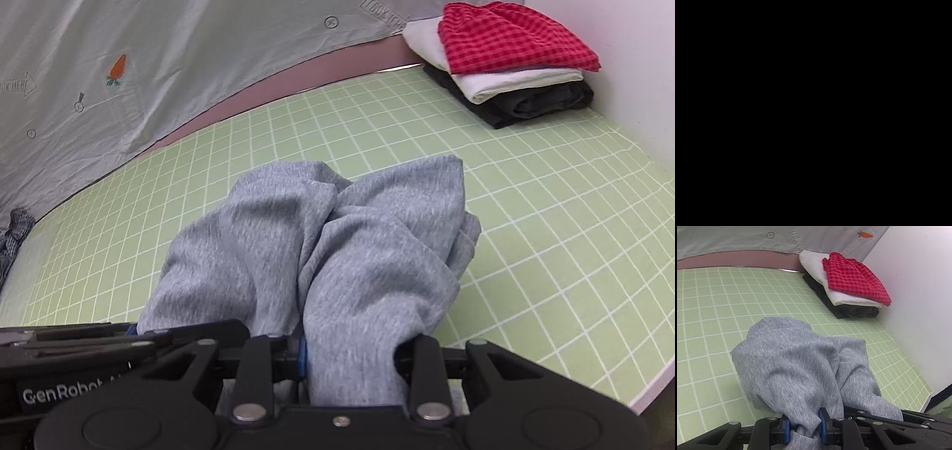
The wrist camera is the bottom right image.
> Compare the depth of the spot at (833, 310) and the spot at (743, 287); which is closer to the camera?
the spot at (743, 287)
> Who's closer to the camera, the spot at (818, 270) or the grey garment at pixel (804, 363)?
the grey garment at pixel (804, 363)
> What's the depth to the spot at (793, 264)?
about 66cm
> Which is nearest the camera out of the spot at (691, 431) and the spot at (770, 388)?
the spot at (770, 388)
